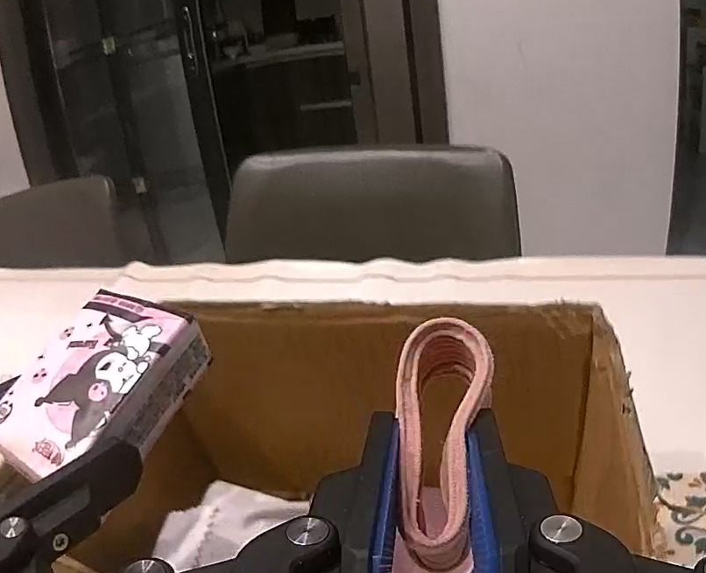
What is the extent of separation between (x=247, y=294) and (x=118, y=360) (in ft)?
1.409

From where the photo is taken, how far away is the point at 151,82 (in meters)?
1.581

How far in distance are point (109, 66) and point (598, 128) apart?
4.968 feet

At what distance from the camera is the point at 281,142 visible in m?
3.456

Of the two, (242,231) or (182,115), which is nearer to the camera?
(242,231)

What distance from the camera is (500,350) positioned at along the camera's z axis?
22.3 cm

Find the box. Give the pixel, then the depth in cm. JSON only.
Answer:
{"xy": [615, 408], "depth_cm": 16.6}

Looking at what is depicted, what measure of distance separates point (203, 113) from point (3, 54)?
2.908ft

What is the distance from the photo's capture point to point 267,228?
2.197 feet

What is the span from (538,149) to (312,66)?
2288 millimetres

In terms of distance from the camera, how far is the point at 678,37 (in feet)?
3.306

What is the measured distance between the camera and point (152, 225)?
6.134ft

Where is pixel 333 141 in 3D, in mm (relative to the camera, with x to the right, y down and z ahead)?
(-137, -913, 3331)

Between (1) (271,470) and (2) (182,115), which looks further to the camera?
(2) (182,115)

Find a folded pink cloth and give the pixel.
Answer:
(444, 435)

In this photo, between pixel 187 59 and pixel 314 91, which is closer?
pixel 187 59

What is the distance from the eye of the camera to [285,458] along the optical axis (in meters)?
0.298

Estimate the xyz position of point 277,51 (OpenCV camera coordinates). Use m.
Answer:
(-0.535, -1.538, 3.307)

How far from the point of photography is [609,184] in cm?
124.6
